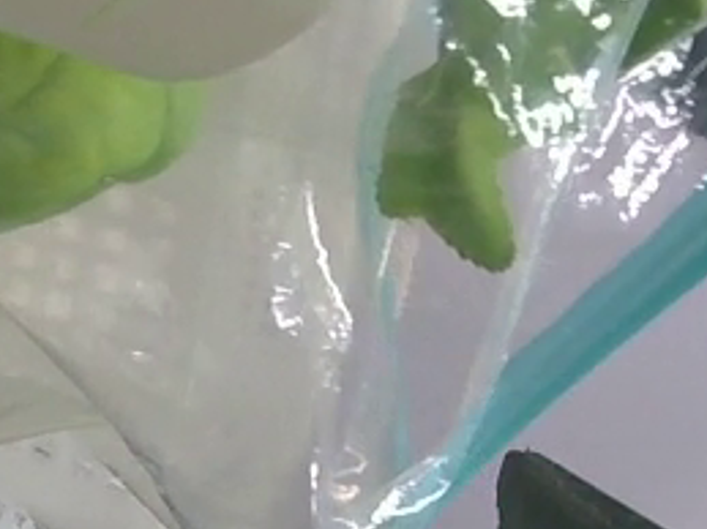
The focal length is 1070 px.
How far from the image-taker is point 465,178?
11.4cm

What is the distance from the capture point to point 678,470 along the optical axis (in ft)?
2.78

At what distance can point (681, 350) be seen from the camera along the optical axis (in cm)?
84.5

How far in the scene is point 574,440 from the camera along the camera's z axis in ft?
2.82

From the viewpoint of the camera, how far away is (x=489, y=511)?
0.87 metres
